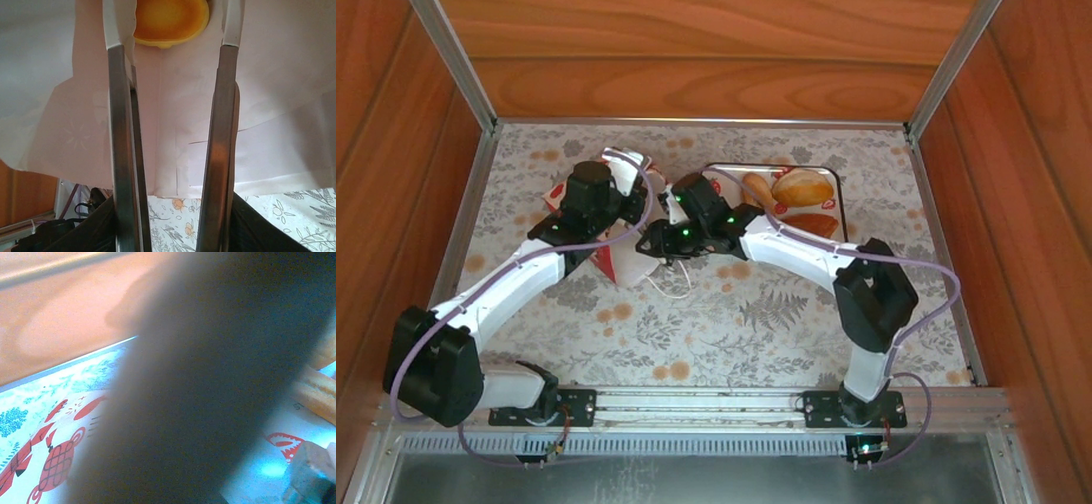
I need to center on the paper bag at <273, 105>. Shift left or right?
right

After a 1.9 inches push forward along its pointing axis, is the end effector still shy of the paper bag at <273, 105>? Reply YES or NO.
YES.

